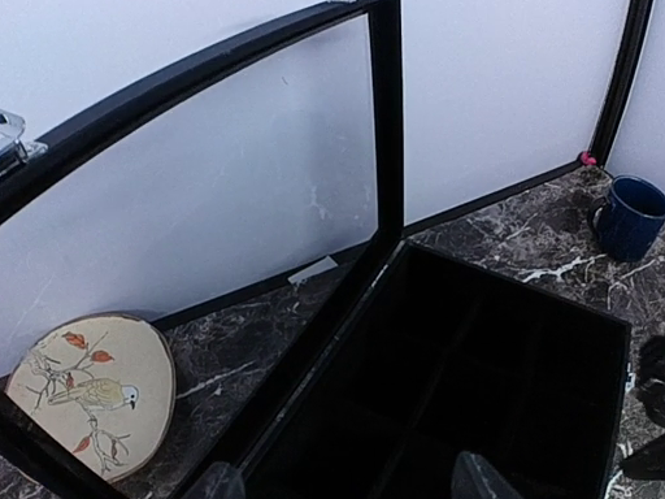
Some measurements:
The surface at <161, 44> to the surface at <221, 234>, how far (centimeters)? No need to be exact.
19 centimeters

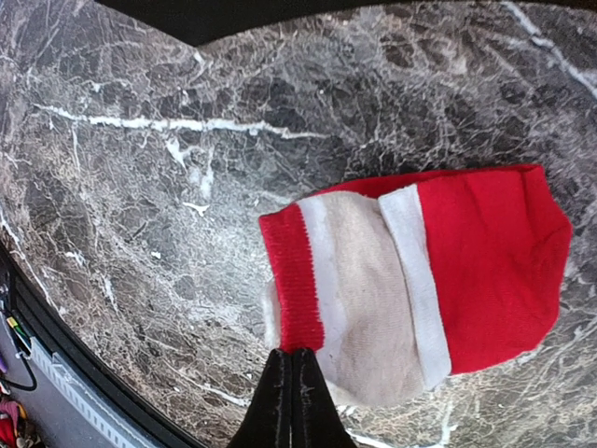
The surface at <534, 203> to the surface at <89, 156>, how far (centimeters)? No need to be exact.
27 centimeters

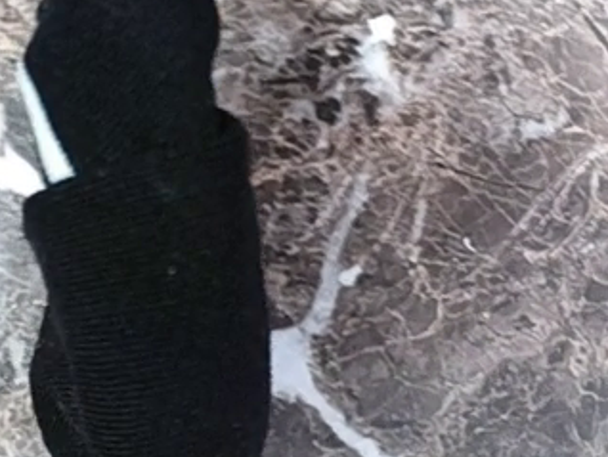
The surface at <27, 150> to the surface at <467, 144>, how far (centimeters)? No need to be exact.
10 centimeters

